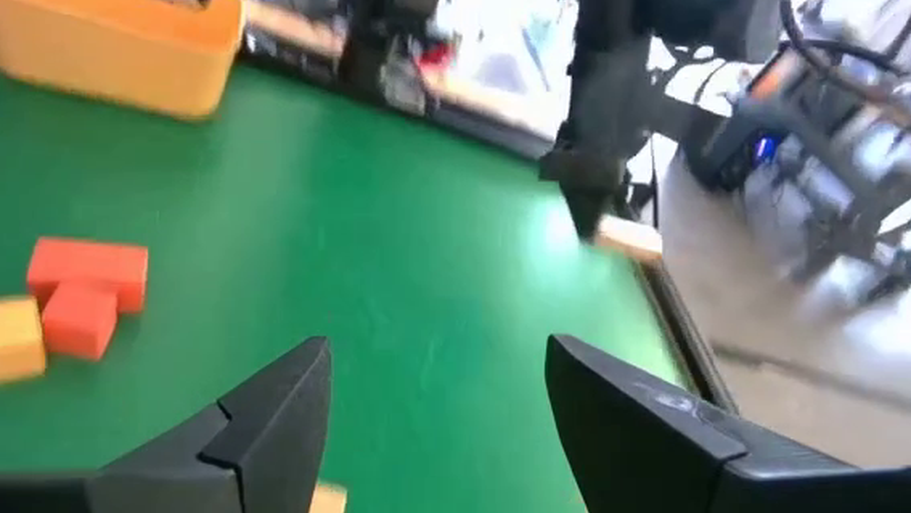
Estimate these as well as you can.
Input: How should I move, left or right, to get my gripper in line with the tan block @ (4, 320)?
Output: left
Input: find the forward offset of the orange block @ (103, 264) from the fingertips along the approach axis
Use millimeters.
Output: approx. 198mm
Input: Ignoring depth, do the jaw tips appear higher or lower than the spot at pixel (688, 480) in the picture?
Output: higher
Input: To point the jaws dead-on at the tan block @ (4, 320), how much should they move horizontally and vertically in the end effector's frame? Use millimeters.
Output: left: 217mm, down: 60mm
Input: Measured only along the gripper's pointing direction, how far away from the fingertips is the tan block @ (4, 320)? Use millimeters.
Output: approx. 146mm
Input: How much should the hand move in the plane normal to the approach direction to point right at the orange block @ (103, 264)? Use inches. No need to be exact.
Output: left: 8in, down: 2in
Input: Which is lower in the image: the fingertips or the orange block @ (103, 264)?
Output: the fingertips
